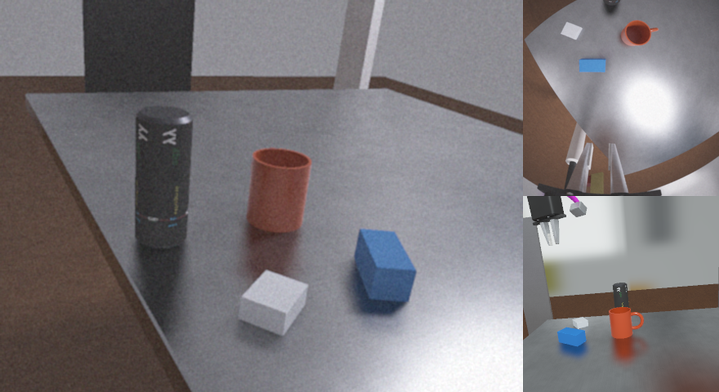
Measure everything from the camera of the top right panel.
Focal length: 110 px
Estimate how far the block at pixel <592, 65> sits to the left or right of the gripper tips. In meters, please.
left: 0.043 m

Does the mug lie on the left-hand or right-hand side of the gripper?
right

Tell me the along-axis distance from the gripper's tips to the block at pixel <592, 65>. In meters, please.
around 0.243 m

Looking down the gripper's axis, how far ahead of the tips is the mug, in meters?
around 0.282 m

